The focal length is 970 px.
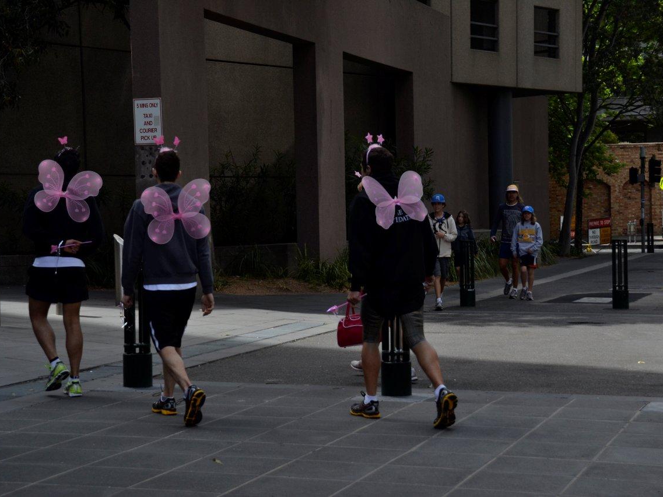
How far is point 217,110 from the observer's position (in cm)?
2117

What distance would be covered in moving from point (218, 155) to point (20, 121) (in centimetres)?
461

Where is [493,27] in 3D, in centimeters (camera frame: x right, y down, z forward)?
(459, -626, 2753)

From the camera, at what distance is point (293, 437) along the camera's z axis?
19.0ft

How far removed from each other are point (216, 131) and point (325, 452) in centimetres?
1628

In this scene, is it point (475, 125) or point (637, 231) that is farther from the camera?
point (637, 231)

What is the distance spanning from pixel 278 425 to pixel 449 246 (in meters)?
8.74

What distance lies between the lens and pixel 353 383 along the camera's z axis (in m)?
8.01

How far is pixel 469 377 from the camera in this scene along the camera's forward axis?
824 cm

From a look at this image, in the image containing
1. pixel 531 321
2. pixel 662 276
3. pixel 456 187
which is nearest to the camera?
pixel 531 321

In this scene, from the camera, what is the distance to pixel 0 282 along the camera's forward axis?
17.1 metres

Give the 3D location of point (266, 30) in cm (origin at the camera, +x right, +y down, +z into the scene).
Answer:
(-118, -395, 1765)

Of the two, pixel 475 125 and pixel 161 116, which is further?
pixel 475 125

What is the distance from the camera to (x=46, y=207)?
23.3ft

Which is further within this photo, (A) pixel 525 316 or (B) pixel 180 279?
(A) pixel 525 316

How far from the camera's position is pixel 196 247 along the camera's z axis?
648 cm

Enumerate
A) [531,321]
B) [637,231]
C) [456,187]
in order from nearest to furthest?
[531,321] < [456,187] < [637,231]

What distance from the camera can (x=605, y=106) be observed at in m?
33.3

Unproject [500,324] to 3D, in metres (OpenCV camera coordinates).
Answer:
(2.14, 0.97, 12.36)

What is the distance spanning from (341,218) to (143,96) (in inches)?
239

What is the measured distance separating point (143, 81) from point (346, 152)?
728 cm

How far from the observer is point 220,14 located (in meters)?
16.4

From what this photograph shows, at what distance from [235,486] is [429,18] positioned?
2133cm
